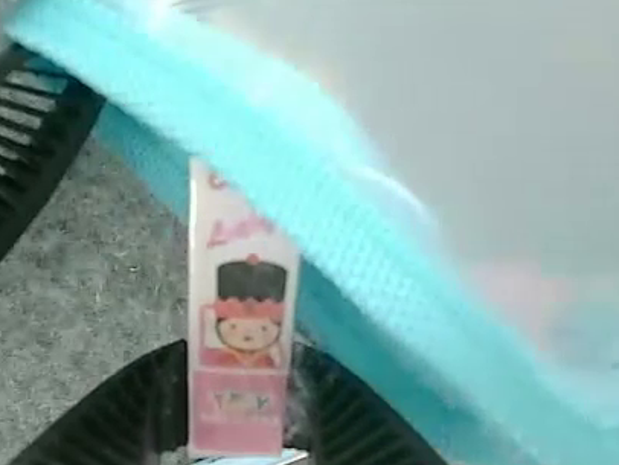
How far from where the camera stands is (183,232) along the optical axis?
226mm

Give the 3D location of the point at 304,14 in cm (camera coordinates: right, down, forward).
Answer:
(-0.2, -6.3, 20.2)

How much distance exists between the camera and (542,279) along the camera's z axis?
23.8 cm

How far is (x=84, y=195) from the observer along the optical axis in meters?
0.22

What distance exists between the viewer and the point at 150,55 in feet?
0.37

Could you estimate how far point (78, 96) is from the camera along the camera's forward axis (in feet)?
0.45

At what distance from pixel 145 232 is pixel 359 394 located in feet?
0.42

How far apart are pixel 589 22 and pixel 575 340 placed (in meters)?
0.11

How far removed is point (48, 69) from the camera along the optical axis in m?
0.13

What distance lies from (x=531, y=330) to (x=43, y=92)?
180 millimetres

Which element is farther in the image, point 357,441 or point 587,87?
point 587,87

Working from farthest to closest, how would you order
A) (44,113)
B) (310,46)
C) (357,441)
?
(310,46), (44,113), (357,441)

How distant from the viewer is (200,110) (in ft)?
0.36

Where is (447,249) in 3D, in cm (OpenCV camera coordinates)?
(4.6, 0.6, 23.3)

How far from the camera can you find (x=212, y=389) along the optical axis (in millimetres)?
119

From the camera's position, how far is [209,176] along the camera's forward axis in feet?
0.36

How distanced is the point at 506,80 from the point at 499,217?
44 millimetres

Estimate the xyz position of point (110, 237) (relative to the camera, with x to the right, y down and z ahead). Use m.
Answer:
(-0.066, 0.002, 0.226)

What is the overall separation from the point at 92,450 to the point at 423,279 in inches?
2.21

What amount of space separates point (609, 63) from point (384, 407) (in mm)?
154

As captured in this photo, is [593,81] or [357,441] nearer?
[357,441]

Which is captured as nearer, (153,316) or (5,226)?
(5,226)

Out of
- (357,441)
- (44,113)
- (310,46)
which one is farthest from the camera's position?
(310,46)
